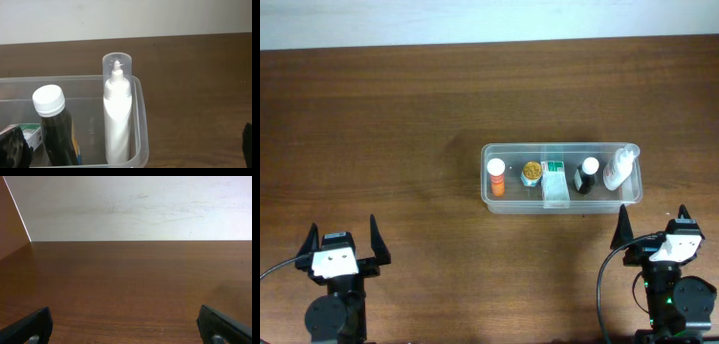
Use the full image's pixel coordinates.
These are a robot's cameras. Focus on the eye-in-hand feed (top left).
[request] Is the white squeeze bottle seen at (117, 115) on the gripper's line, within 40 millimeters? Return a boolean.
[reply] False
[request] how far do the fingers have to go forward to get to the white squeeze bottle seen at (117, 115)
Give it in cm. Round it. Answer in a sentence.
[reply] In the gripper's forward direction, the gap from the tips to the white squeeze bottle seen at (117, 115) measures 10 centimeters.
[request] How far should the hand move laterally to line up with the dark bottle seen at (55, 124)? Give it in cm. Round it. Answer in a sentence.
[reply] The left/right gap between the gripper fingers and the dark bottle seen at (55, 124) measures 7 centimeters to the left.
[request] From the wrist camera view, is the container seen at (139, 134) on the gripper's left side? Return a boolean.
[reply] False
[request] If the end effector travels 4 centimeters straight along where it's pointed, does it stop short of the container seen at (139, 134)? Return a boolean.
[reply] True
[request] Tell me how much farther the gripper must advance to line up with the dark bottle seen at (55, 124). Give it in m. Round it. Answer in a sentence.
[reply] Measured along the approach axis, the fingertips are short of the dark bottle seen at (55, 124) by 0.09 meters.
